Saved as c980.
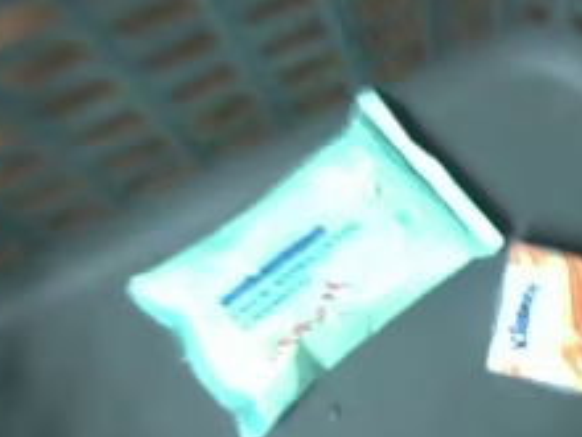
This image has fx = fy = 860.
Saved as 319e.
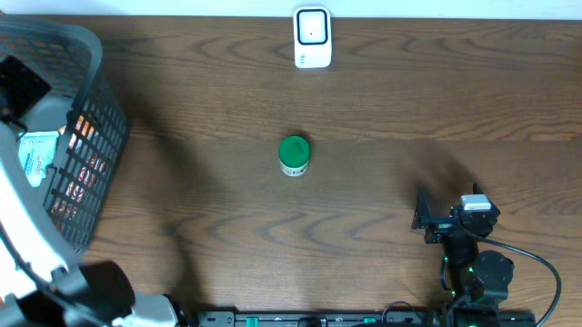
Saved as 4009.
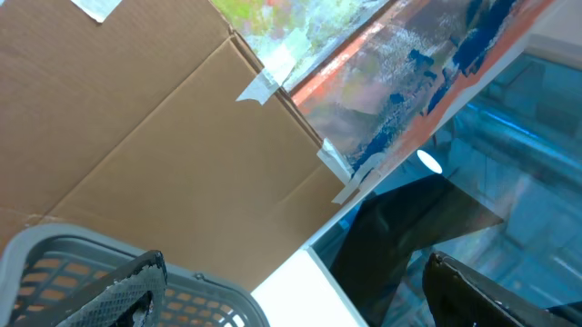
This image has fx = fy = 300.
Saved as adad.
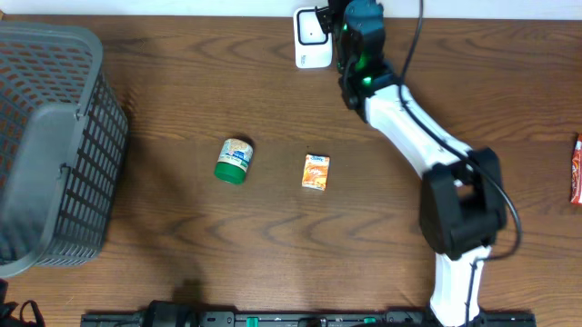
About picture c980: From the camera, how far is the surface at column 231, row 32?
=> Roughly 30 cm
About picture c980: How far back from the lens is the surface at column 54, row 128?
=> Roughly 31 cm
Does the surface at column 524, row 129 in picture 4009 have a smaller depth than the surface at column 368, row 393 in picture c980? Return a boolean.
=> False
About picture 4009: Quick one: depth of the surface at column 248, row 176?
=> Roughly 62 cm
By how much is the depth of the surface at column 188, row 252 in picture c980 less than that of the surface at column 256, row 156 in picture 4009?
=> 23 cm
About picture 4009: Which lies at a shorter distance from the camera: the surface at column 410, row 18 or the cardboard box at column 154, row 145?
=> The cardboard box at column 154, row 145
